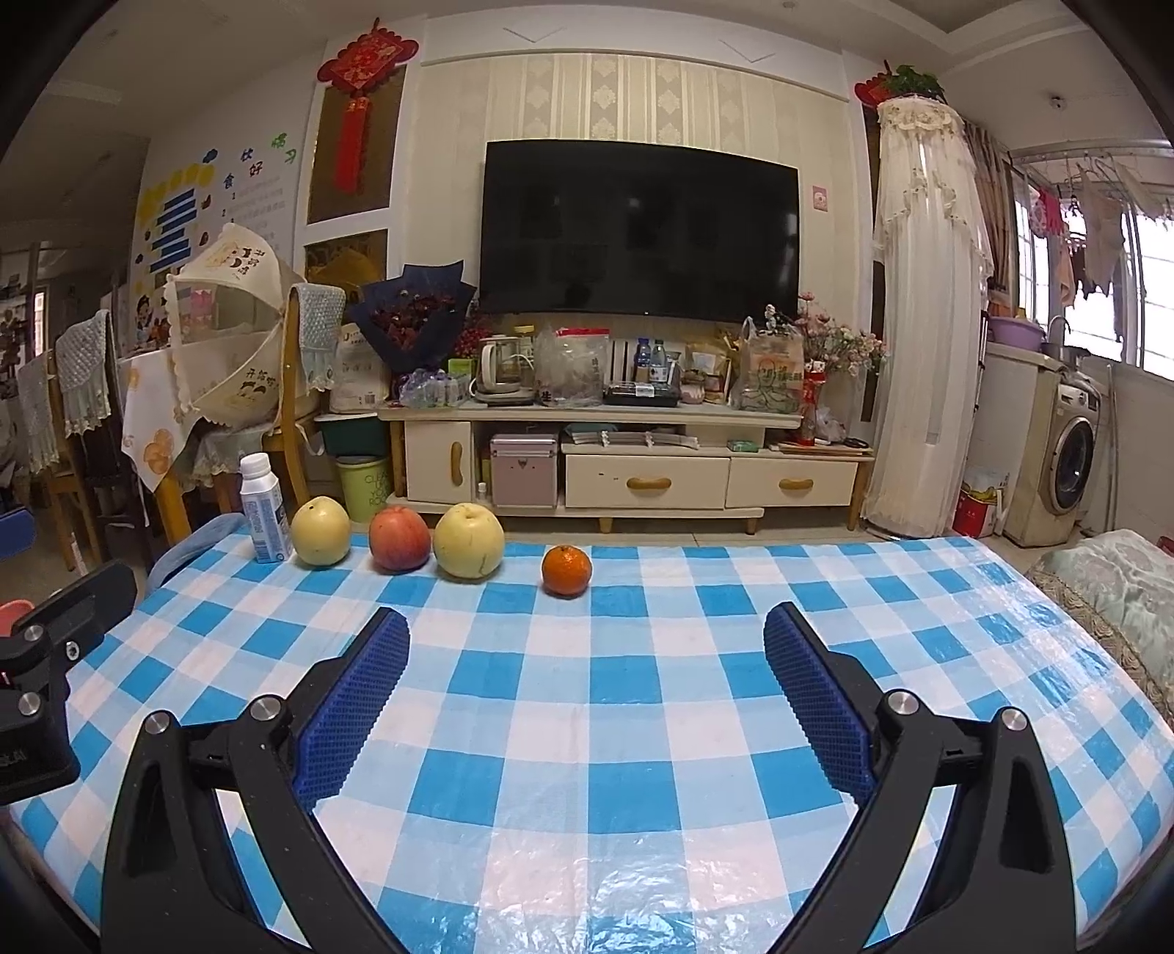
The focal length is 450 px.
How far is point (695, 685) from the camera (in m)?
0.331
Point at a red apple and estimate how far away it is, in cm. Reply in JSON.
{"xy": [398, 538], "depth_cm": 46.2}
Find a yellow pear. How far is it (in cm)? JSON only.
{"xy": [321, 530], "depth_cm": 45.5}
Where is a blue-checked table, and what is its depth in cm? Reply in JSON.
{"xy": [624, 734], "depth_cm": 28.4}
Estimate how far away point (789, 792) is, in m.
0.224
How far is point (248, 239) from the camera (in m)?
1.005
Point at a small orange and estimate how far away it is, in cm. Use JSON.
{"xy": [566, 569], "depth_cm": 44.3}
